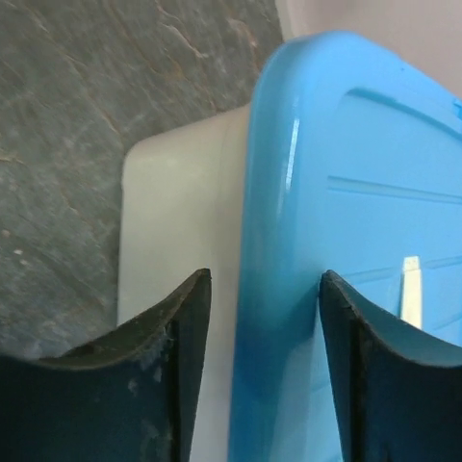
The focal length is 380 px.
1. Does the blue lid lie closer than 5 cm to the tips of the claw?
no
